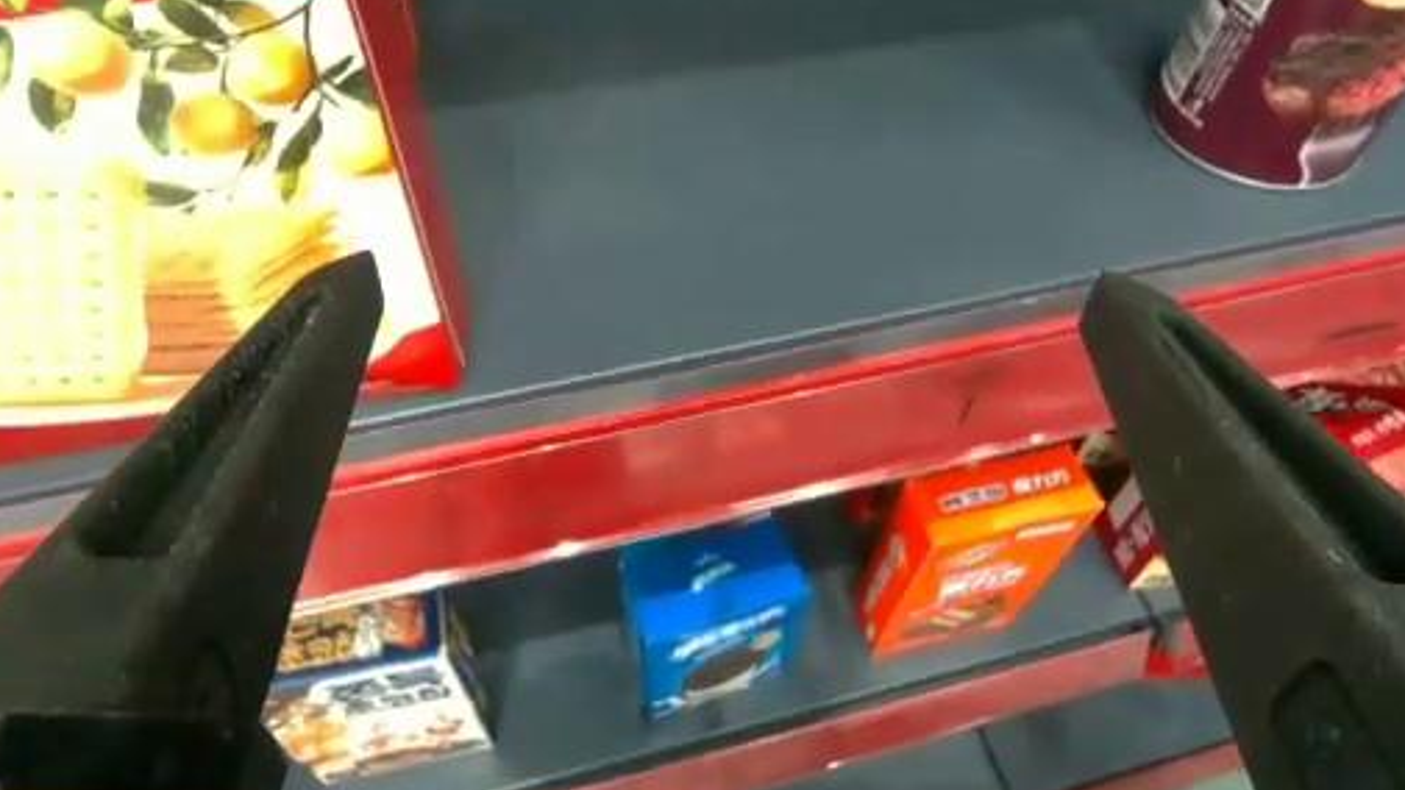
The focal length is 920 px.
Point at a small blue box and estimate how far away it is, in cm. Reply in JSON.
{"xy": [716, 616], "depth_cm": 49.7}
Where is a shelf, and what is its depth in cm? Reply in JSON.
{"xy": [827, 137], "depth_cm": 30.4}
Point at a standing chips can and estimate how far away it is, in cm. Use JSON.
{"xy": [1328, 4], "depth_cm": 24.2}
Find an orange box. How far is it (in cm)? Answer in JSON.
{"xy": [980, 546], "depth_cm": 49.9}
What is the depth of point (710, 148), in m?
0.301
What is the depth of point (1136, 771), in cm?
89.6
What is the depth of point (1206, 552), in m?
0.100
